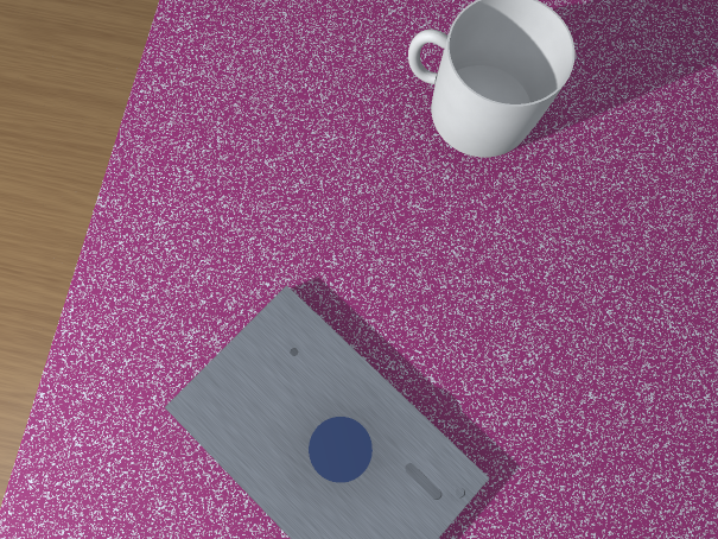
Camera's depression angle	76°
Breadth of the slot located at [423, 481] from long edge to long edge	8 mm
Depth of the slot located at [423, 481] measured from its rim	5 mm
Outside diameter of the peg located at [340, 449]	46 mm
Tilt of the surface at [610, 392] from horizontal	0°
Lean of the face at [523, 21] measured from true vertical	0°
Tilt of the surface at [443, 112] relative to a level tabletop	88°
